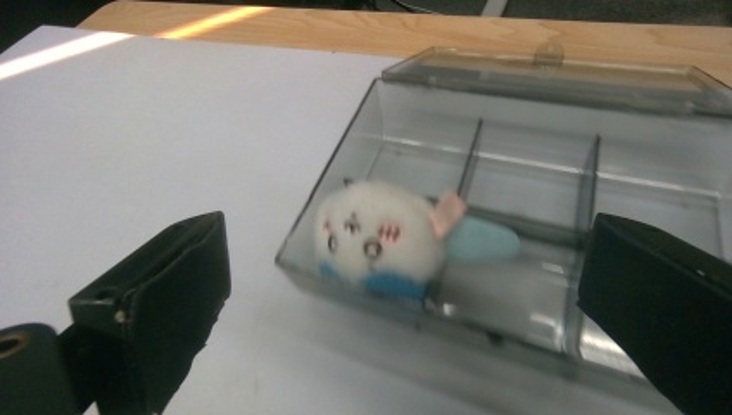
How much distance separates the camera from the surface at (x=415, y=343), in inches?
6.8

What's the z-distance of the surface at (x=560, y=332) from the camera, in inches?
6.5

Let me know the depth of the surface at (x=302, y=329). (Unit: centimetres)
18.6

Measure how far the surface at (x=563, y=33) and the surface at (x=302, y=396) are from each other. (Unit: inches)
13.0

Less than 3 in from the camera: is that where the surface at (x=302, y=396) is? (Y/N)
N.

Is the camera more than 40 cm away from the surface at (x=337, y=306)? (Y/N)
N.

